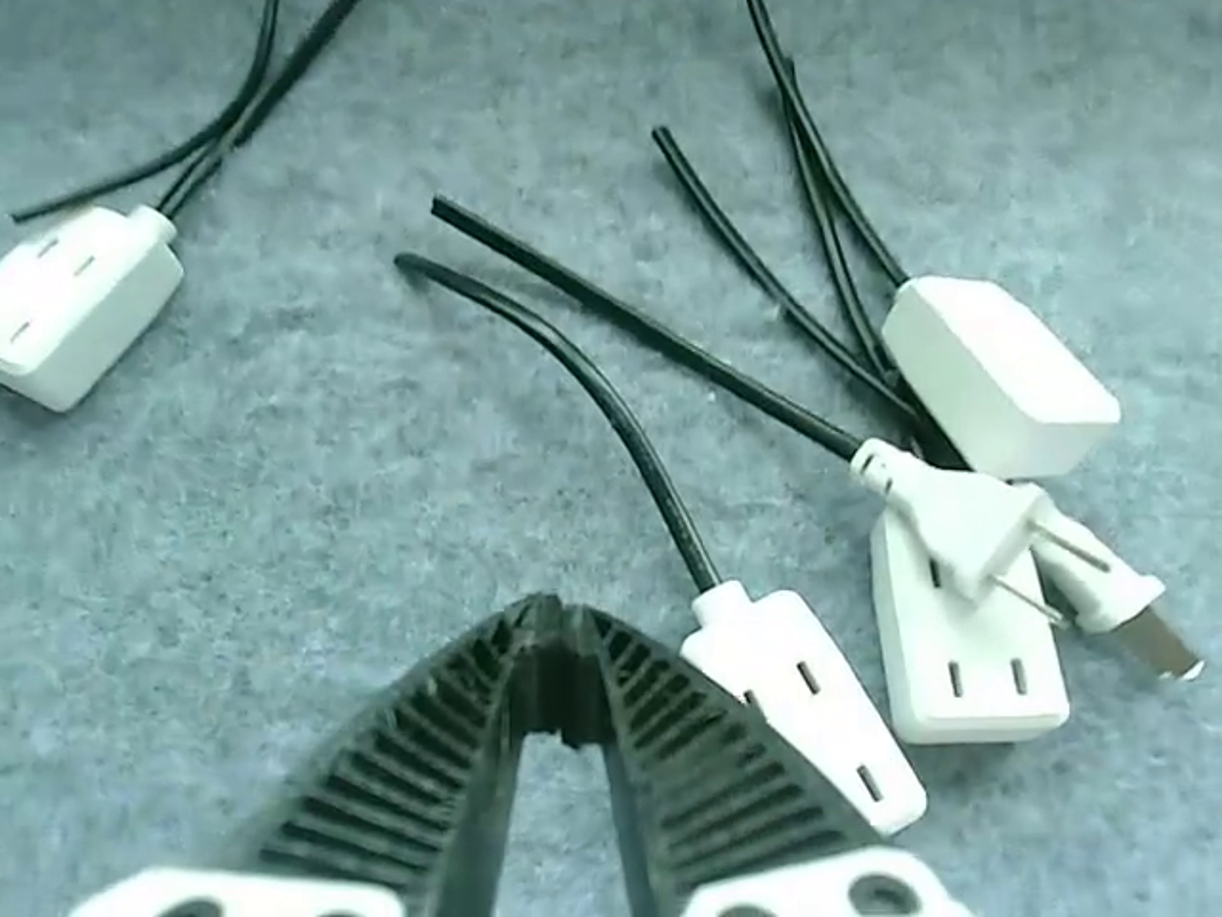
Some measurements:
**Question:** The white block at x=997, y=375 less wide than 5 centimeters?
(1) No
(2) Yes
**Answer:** (2) Yes

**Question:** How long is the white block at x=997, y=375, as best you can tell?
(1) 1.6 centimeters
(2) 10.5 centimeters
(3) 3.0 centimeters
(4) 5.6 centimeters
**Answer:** (4) 5.6 centimeters

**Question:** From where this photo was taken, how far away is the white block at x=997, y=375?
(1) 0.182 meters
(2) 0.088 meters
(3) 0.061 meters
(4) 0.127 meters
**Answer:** (1) 0.182 meters

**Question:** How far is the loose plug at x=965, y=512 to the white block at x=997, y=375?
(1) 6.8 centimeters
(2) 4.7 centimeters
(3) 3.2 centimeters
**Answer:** (3) 3.2 centimeters

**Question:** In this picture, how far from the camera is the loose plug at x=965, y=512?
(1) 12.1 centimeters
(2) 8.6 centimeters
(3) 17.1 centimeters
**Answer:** (3) 17.1 centimeters

